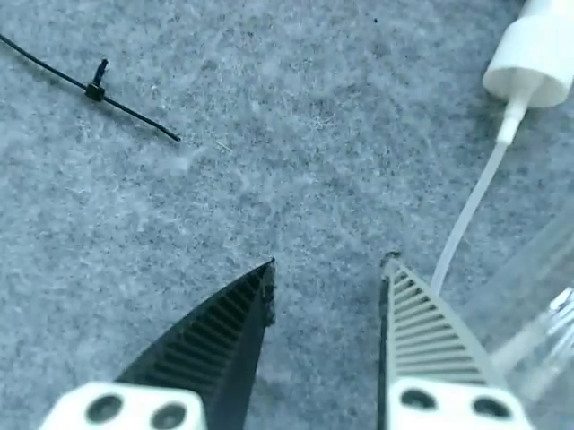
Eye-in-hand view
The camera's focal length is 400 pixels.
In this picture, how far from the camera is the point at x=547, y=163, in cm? approx. 12.8 cm
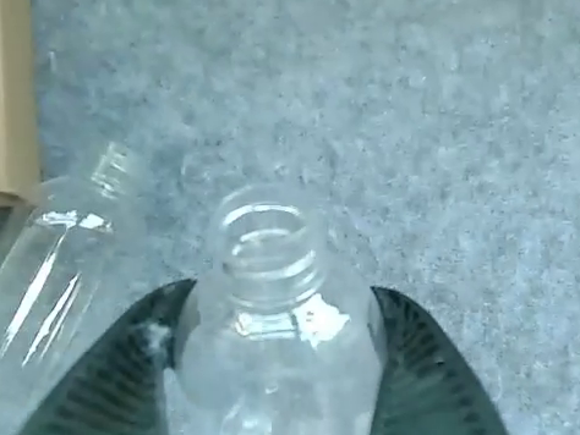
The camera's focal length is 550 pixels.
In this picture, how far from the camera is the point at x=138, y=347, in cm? approx. 10.1 cm
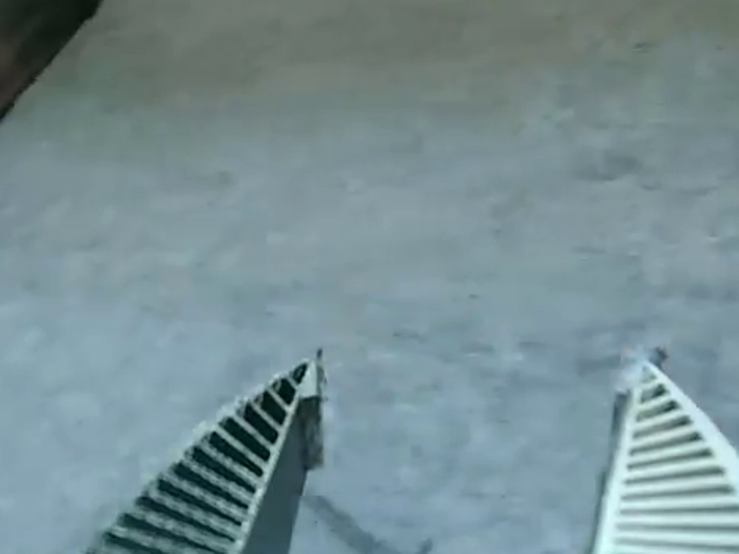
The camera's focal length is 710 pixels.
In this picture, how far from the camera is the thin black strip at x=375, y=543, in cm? approx. 23.1 cm
